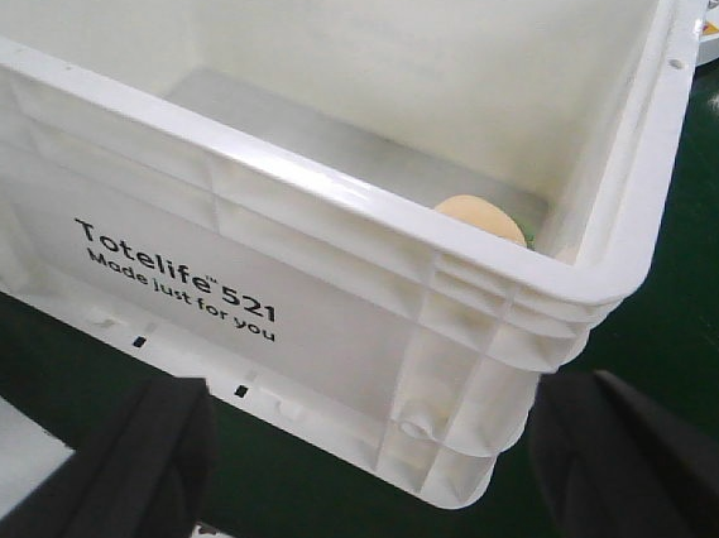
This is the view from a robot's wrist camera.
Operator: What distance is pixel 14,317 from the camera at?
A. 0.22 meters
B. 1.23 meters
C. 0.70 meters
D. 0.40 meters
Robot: D
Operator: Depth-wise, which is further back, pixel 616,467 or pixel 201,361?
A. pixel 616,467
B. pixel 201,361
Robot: B
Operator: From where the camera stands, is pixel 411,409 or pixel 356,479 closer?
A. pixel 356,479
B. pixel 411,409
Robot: B
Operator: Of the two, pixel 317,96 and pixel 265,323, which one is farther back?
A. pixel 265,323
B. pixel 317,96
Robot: B
